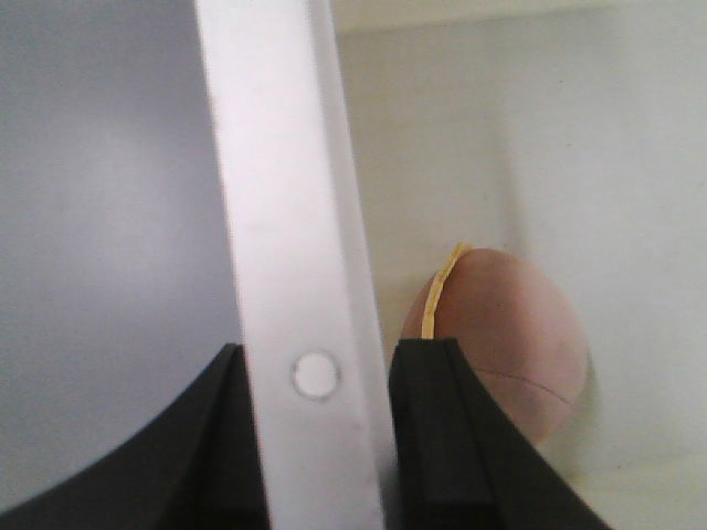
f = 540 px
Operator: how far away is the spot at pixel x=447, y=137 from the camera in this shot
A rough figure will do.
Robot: 31 centimetres
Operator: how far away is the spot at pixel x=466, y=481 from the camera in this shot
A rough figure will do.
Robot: 7 centimetres
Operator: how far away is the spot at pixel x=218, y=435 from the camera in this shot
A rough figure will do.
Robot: 8 centimetres
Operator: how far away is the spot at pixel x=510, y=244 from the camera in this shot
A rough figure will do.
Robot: 30 centimetres
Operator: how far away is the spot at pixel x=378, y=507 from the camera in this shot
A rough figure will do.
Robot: 8 centimetres
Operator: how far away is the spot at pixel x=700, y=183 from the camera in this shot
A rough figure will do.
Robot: 31 centimetres
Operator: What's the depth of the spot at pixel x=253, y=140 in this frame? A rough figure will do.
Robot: 8 centimetres
